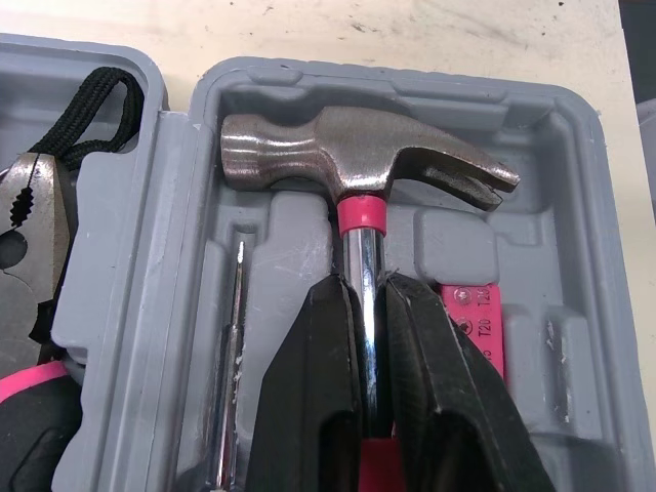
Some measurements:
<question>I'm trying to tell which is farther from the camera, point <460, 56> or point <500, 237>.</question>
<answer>point <460, 56></answer>
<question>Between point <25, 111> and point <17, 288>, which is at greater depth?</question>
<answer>point <25, 111></answer>
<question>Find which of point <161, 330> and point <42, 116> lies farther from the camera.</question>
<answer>point <42, 116></answer>
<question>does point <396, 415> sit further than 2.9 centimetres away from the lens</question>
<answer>yes</answer>
